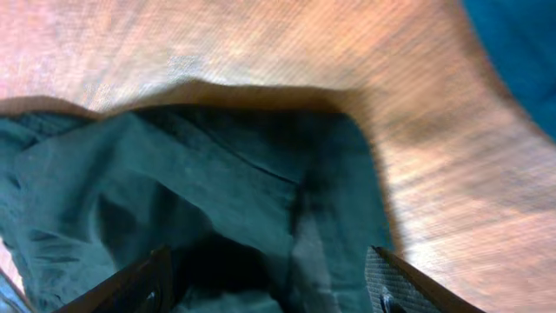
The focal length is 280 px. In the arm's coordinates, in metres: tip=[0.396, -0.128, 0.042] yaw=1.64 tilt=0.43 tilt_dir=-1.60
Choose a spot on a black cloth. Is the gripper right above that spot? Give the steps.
Black cloth: at (218, 175)
Spot straight below the gripper: (318, 191)
Gap right in the picture ≈ -0.051 m
Gap up in the picture ≈ 0.004 m
Picture right, in the arm's axes = (cos(yaw), sin(yaw)) = (cos(1.64), sin(1.64)) = (-0.069, 0.998)
Picture up, in the arm's axes = (-sin(yaw), cos(yaw)) = (-0.998, -0.069)
Move = gap right * picture right + gap up * picture up = -0.051 * (-0.069, 0.998) + 0.004 * (-0.998, -0.069) = (0.000, -0.051) m
Goal = tip + move = (0.396, -0.128) + (0.000, -0.051) = (0.396, -0.179) m
Length of the move = sqrt(0.000^2 + (-0.051)^2) = 0.051 m
Lined up (within 0.02 m)? 0.051 >= 0.02, so no
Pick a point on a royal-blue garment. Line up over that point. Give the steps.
Royal-blue garment: at (521, 52)
Spot straight below the gripper: (318, 191)
Gap right in the picture ≈ 0.062 m
Gap up in the picture ≈ 0.066 m
Picture right, in the arm's axes = (cos(yaw), sin(yaw)) = (cos(1.64), sin(1.64)) = (-0.069, 0.998)
Picture up, in the arm's axes = (-sin(yaw), cos(yaw)) = (-0.998, -0.069)
Move = gap right * picture right + gap up * picture up = 0.062 * (-0.069, 0.998) + 0.066 * (-0.998, -0.069) = (-0.070, 0.057) m
Goal = tip + move = (0.396, -0.128) + (-0.070, 0.057) = (0.326, -0.071) m
Length of the move = sqrt((-0.070)^2 + 0.057^2) = 0.090 m
Lined up before moving (within 0.02 m)? 0.090 >= 0.02, so no
